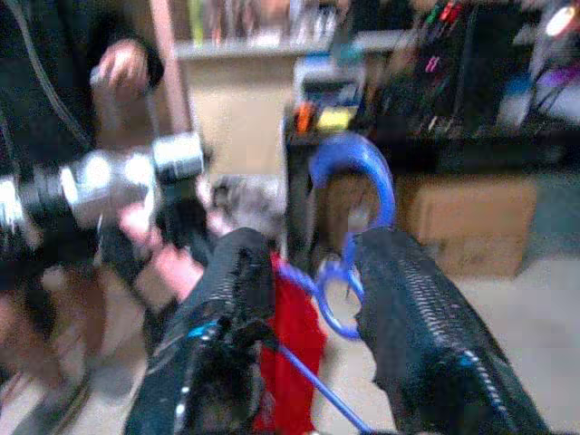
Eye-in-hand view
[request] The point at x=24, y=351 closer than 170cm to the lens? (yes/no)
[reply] yes
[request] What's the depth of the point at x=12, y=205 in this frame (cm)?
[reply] 39.1cm
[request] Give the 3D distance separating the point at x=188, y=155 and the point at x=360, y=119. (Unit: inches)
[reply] 45.7in
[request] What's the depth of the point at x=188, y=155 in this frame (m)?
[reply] 0.370m
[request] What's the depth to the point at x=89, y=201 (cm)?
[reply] 41.5cm
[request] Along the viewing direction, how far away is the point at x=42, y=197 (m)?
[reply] 0.401m
